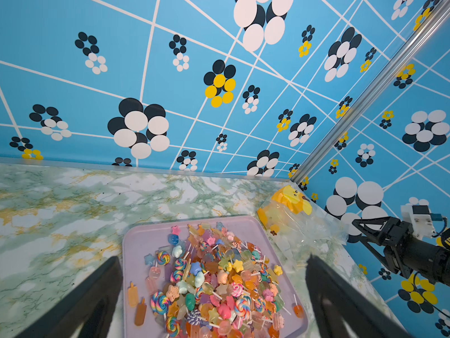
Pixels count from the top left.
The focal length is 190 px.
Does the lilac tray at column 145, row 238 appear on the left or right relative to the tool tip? Left
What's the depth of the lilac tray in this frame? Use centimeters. 41.5cm
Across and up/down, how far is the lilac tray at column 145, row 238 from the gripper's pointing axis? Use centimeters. Left 14.1cm, then down 24.6cm
